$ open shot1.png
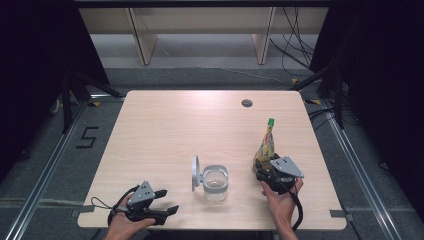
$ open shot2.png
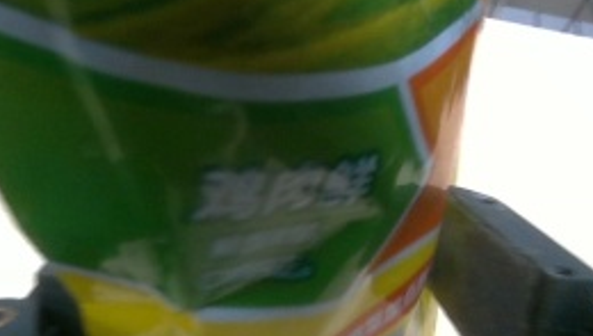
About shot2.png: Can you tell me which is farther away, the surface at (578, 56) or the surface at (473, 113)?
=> The surface at (578, 56)
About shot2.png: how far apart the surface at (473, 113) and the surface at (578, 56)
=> 15.0 centimeters
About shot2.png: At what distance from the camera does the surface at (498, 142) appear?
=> 29.4 centimeters
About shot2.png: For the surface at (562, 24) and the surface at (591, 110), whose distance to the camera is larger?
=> The surface at (562, 24)
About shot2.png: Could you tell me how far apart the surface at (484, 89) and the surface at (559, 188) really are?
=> 9.7 centimeters
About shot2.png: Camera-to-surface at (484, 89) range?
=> 34.1 centimeters
